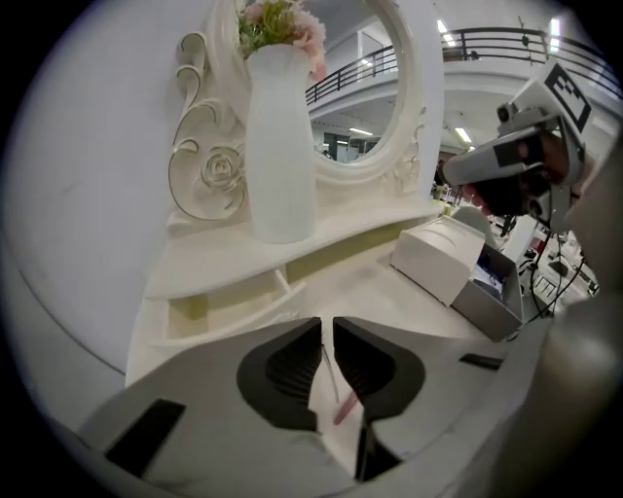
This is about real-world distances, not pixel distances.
What's the as-the-crow-flies distance from the spot at x=191, y=280 to the spot at x=212, y=329? No need to be exact.
8 cm

Is the spot at x=409, y=337 nearer the camera than the spot at x=440, y=286 is?
yes

Point to a shallow cubby.
x=224, y=301

